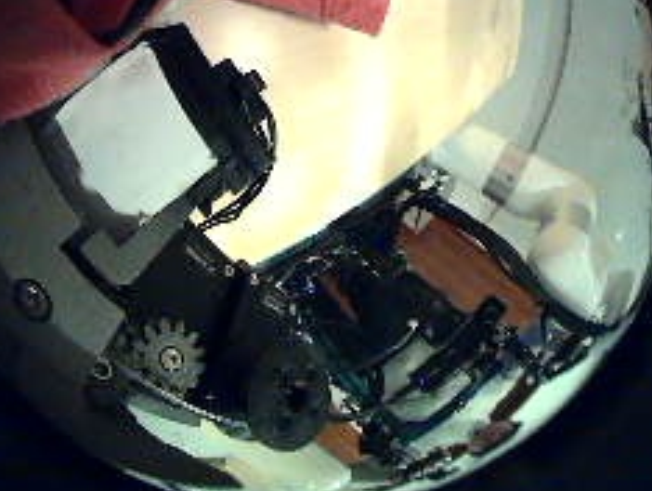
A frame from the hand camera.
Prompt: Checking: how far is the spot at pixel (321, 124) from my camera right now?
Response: roughly 11.1 cm

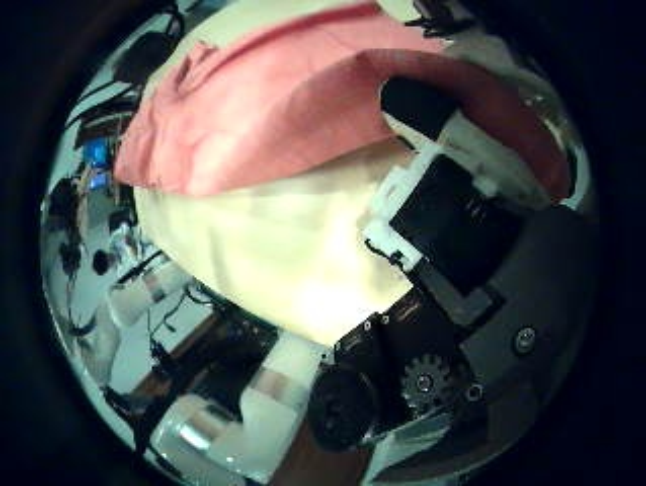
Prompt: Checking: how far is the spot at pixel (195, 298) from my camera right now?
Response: roughly 46.1 cm

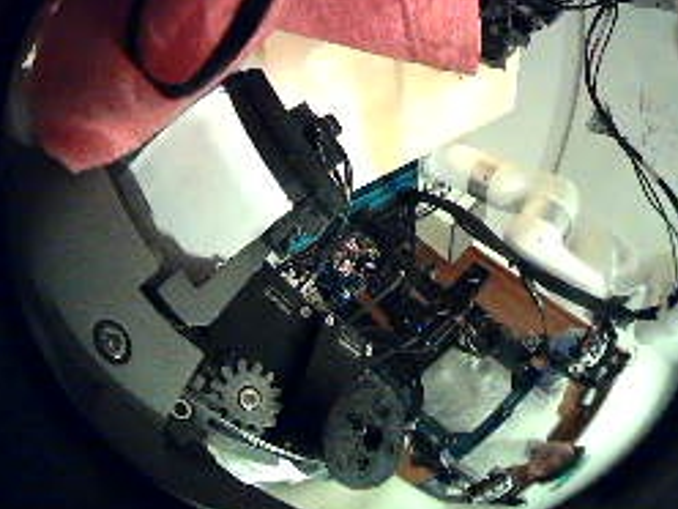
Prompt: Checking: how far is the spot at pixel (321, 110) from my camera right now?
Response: roughly 20.6 cm

